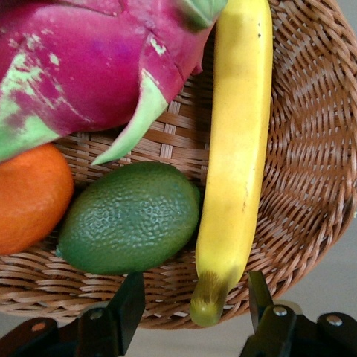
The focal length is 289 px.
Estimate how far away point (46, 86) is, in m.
0.122
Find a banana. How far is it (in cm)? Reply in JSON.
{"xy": [232, 161], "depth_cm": 18.1}
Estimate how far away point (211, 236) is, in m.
0.168
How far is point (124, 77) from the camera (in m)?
0.125
